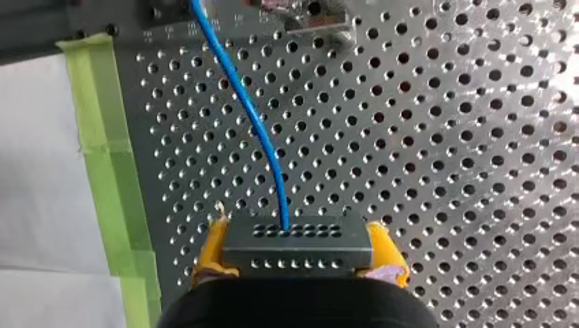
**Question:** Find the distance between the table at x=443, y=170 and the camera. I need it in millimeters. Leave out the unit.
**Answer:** 308

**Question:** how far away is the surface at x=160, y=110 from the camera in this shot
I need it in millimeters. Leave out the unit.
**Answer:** 351

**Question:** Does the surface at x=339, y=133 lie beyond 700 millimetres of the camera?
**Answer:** no

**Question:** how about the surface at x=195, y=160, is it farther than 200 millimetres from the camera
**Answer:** yes

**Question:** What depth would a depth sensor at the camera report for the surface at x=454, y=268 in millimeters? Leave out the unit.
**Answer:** 321

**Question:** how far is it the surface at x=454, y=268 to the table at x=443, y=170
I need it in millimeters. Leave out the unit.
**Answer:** 79

